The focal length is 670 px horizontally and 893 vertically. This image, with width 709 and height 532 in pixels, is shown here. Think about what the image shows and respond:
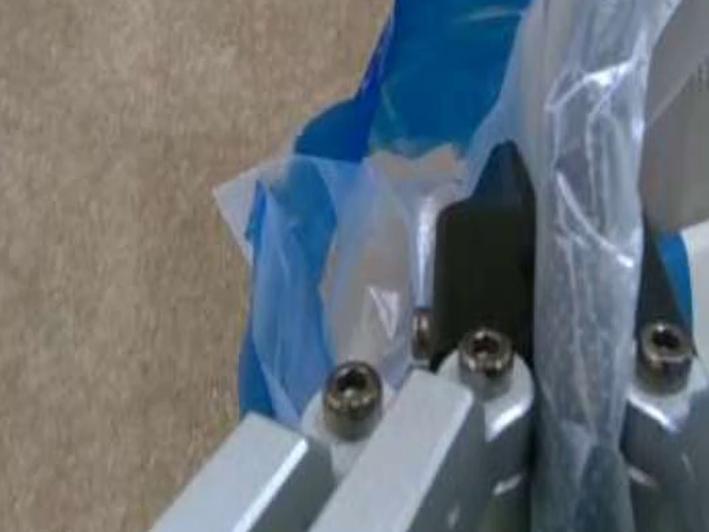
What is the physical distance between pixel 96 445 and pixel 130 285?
7.0cm

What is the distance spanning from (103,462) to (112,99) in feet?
0.563

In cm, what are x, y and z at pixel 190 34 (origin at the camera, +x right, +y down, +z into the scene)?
(-10.9, -11.9, 46.9)

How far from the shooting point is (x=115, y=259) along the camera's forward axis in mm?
425

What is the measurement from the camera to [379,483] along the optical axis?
78 millimetres

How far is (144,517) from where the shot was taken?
390 mm

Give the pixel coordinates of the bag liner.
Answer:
(429,41)

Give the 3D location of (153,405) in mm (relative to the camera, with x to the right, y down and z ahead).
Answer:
(-110, 58, 405)

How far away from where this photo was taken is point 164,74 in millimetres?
460

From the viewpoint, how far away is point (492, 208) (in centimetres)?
12.0

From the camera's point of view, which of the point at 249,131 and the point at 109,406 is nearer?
the point at 109,406

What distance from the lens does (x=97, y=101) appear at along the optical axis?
451 mm

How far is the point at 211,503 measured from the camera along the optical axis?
8.0 cm

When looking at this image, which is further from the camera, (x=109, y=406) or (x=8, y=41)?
(x=8, y=41)

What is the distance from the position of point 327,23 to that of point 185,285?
0.170 metres

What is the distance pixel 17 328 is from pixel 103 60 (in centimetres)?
13.7

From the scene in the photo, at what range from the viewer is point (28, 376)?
404 millimetres
